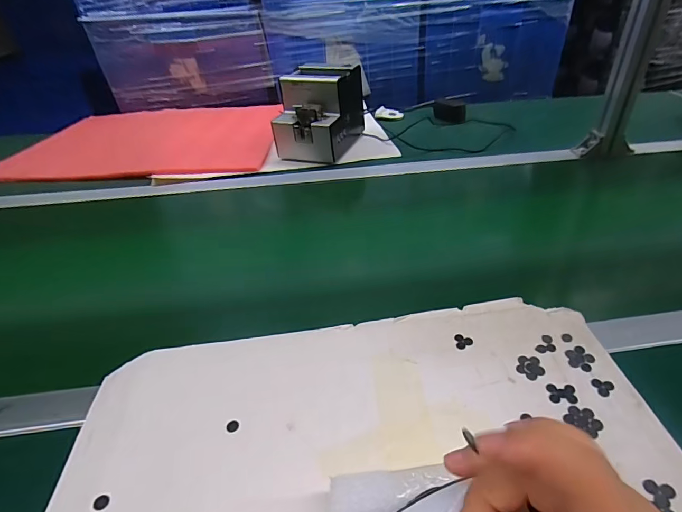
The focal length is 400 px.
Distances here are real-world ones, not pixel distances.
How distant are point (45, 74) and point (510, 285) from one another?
2.252 metres

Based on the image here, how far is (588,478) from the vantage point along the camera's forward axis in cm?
12.4

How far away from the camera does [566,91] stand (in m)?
1.311

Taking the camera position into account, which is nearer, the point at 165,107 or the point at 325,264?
the point at 165,107

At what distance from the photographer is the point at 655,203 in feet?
4.379

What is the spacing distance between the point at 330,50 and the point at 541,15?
570 millimetres

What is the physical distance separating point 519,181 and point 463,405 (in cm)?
81.8

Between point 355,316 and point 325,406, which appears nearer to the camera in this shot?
point 325,406

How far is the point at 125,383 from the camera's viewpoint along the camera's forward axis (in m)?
0.406

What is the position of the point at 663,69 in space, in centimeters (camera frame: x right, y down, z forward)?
(103.2, -59.6, 117.7)

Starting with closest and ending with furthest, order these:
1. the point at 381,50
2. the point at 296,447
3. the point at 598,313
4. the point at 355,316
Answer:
the point at 296,447, the point at 598,313, the point at 381,50, the point at 355,316

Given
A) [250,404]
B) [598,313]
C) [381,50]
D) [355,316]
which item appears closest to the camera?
[250,404]

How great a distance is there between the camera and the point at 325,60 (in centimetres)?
106.3

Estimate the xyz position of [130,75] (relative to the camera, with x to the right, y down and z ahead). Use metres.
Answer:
(-0.524, -0.453, 1.052)

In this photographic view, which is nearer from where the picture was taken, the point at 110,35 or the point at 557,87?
the point at 110,35

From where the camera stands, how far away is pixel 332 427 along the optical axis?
1.136 feet

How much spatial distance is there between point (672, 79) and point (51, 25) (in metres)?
2.524

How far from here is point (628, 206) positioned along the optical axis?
145.7 centimetres

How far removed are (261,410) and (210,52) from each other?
0.967 m

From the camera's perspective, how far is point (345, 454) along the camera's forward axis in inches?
12.93

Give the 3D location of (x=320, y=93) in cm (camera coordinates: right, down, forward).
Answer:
(-3.6, -30.7, 75.5)

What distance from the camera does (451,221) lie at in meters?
1.182

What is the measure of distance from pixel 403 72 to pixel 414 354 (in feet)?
3.068
